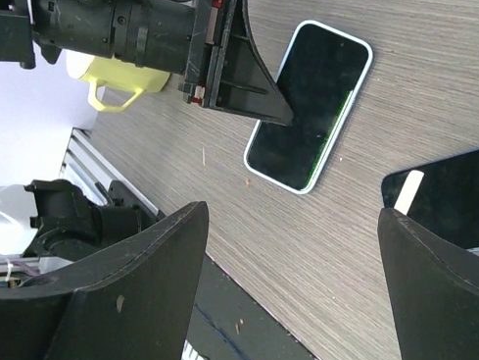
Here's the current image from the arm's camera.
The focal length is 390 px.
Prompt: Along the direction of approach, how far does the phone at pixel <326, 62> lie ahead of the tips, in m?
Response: In the pointing direction, the distance still to close between the jaws and the phone at pixel <326, 62> is 0.227 metres.

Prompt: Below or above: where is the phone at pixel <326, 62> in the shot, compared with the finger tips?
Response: The phone at pixel <326, 62> appears above the finger tips in the shot.

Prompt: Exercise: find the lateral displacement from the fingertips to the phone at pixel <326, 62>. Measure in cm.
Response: The lateral shift required before the jaws line up with the phone at pixel <326, 62> is 2.8 centimetres to the right.

